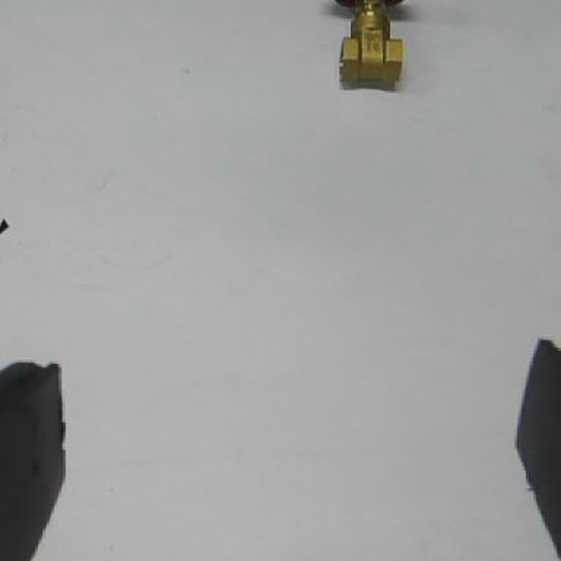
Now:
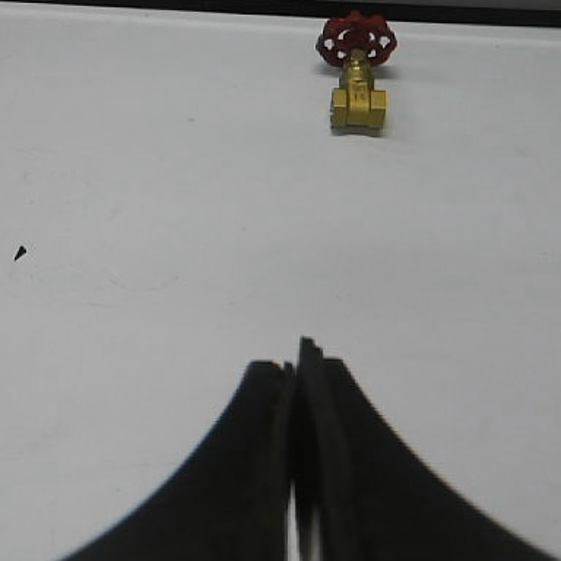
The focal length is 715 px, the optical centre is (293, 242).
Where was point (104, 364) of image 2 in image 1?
[94, 355]
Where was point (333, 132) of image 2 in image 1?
[343, 85]
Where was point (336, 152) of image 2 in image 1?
[346, 110]
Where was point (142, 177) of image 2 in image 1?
[133, 139]
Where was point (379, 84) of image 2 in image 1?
[395, 28]
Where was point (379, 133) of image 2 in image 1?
[394, 87]
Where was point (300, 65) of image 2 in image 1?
[307, 4]
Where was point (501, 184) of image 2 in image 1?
[527, 147]
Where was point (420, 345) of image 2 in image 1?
[433, 333]
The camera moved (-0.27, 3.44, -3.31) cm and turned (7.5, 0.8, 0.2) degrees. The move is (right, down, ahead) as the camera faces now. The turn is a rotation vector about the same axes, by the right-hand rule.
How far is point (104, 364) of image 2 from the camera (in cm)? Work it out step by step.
In image 1: (94, 355)
Lens distortion: small
With the camera's turn undone = (94, 355) rotated by (-7.5, -0.8, -0.2) degrees = (78, 455)
Disparity in y = 455 - 364 = 91 px
Pixels from centre = 455 - 242 = 213 px
Depth = (focal length * move down - pixels from centre * move ahead) / disparity = (715 * 3.44 - 213 * (-3.31)) / 91 = (2459.6 - (-705.03)) / 91 = 3164.63 / 91 = 34.8 cm
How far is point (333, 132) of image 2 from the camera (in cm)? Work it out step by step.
In image 1: (343, 85)
Lens distortion: small
With the camera's turn undone = (343, 85) rotated by (-7.5, -0.8, -0.2) degrees = (332, 181)
Disparity in y = 181 - 132 = 49 px
Pixels from centre = 181 - 242 = -61 px
Depth = (focal length * move down - pixels from centre * move ahead) / disparity = (715 * 3.44 - (-61) * (-3.31)) / 49 = (2459.6 - 201.91) / 49 = 2257.69 / 49 = 46.1 cm
